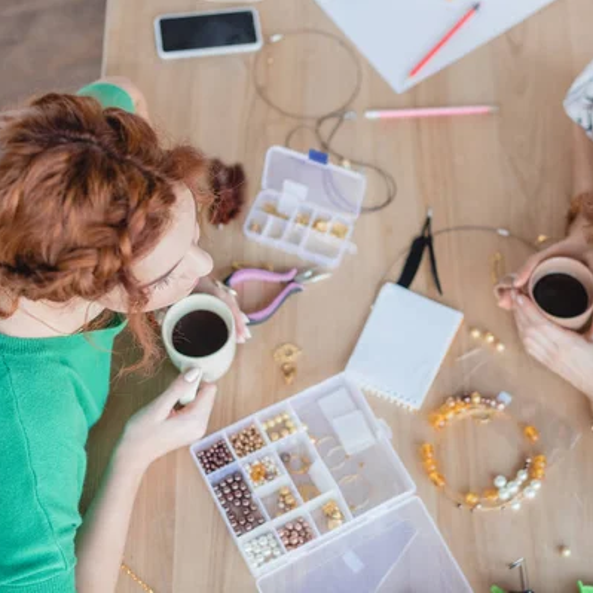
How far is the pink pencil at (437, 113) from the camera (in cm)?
130.3
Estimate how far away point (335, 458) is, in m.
1.083
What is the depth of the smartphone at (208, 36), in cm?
132.4
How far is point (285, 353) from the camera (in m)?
1.138
